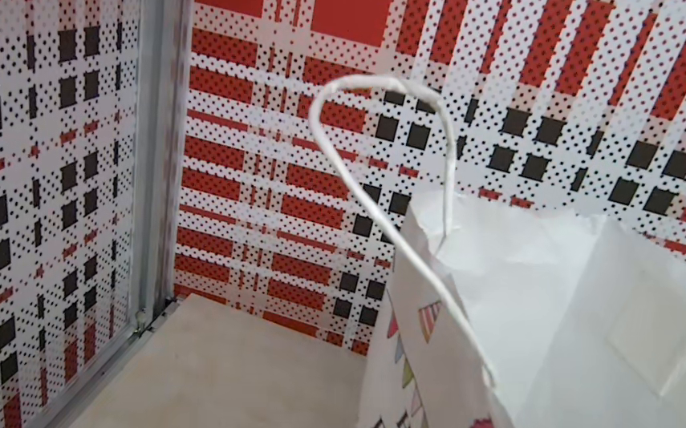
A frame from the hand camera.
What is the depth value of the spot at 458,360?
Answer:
about 19.2 cm
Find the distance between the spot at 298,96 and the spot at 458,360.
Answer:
about 38.0 cm
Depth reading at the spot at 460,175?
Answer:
about 53.2 cm
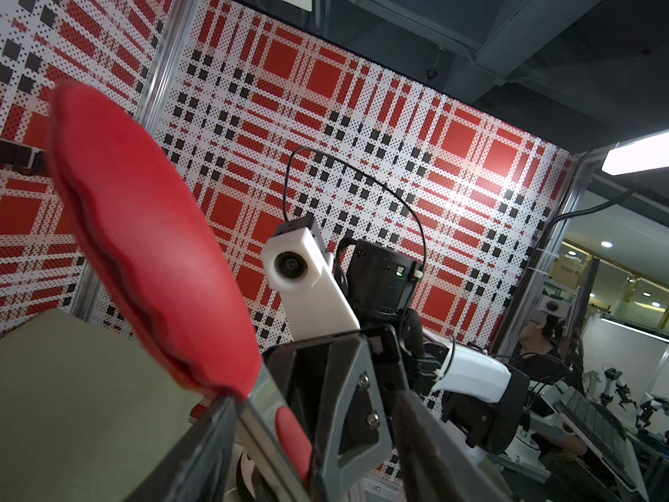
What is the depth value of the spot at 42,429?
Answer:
about 36.5 cm
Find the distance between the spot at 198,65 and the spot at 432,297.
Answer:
about 79.2 cm
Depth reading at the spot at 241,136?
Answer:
about 67.8 cm
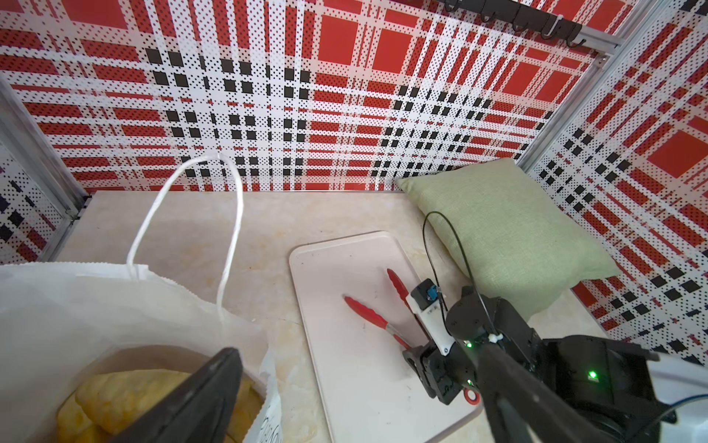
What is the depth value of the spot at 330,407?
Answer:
about 37.7 cm
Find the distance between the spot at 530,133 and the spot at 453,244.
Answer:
about 47.0 cm
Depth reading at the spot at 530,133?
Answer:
about 76.4 cm
